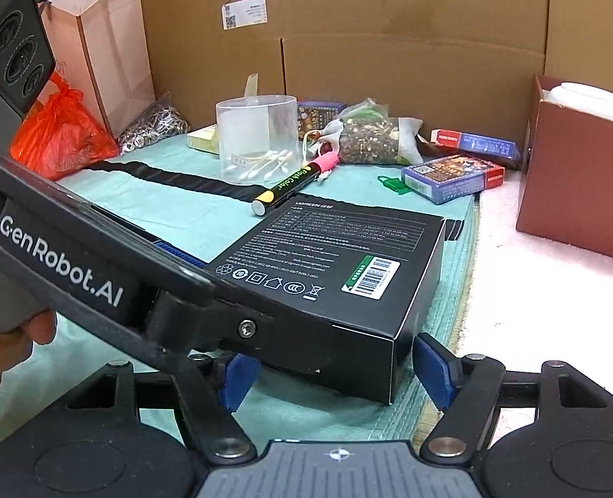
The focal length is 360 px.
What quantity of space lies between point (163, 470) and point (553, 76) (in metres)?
0.46

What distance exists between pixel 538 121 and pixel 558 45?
0.20m

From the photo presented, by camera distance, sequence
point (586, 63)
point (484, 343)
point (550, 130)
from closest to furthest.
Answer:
point (484, 343) < point (550, 130) < point (586, 63)

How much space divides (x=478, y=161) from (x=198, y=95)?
457 millimetres

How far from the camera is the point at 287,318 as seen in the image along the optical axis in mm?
96

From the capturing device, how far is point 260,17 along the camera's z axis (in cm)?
44.1

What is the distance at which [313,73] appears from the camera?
45.6cm

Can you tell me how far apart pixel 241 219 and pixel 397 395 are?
21.2 centimetres

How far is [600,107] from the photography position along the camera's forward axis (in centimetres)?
22.8

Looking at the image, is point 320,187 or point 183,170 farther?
point 183,170

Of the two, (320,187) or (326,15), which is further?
(326,15)

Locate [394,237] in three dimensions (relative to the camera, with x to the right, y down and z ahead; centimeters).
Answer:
(3.9, -0.5, 16.0)

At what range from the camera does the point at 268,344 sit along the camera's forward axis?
0.09 meters

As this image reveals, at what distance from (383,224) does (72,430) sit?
149 millimetres

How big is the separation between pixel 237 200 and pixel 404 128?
20.7 cm

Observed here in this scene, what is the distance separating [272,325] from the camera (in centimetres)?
9.3

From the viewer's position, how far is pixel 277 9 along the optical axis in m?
0.42

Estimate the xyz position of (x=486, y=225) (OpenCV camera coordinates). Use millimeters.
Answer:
(148, -20, 279)

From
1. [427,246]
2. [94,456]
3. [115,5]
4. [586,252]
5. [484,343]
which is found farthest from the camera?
[115,5]

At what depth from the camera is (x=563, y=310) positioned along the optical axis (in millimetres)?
185

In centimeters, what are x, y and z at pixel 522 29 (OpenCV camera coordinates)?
(23.4, -24.8, 30.4)

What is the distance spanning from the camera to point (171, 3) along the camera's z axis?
0.48 meters

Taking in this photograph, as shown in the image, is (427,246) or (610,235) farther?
(610,235)
